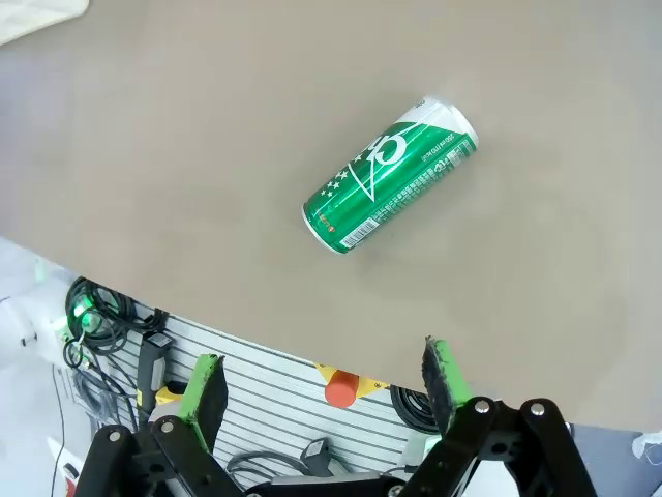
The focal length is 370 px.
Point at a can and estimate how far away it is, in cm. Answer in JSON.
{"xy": [424, 145], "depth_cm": 24.2}
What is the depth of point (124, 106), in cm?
35.7
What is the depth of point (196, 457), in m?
0.081
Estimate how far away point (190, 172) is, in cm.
35.3
